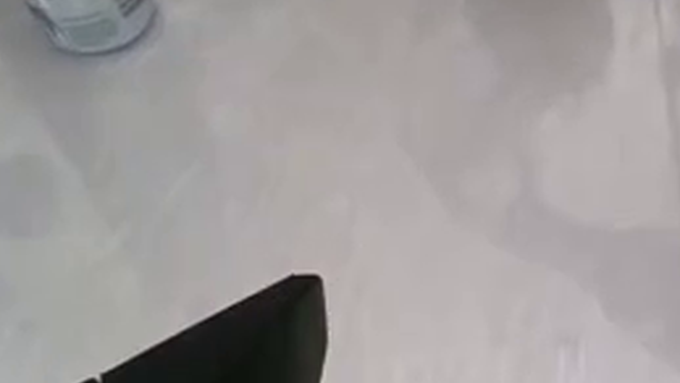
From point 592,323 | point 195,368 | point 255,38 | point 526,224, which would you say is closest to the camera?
point 195,368

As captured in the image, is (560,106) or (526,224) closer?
(526,224)

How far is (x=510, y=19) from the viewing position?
17.12 inches

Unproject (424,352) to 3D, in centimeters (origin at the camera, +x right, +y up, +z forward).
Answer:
(3.4, -6.4, 33.8)

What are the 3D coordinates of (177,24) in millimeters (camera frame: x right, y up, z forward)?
(-82, 87, 464)

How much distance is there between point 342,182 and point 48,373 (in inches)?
5.47

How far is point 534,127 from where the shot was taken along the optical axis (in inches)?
15.49

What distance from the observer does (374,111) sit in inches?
16.24

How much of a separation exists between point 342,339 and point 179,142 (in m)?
0.13

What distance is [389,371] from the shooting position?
0.34 meters

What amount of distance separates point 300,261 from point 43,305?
105mm

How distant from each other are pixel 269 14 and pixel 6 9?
0.458 feet

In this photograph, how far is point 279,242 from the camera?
1.238ft

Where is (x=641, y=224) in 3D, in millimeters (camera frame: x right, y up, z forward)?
(132, -15, 354)

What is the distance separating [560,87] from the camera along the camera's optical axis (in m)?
0.41

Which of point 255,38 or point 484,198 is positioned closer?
point 484,198

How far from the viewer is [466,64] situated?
0.42 m

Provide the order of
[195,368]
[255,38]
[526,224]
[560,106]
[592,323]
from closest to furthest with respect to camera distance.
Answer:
[195,368] < [592,323] < [526,224] < [560,106] < [255,38]

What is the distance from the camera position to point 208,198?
0.40m

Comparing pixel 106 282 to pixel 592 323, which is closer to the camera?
pixel 592 323

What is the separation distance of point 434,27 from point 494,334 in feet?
0.58

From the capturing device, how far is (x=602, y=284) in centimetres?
34.0

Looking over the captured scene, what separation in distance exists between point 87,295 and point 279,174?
0.09m
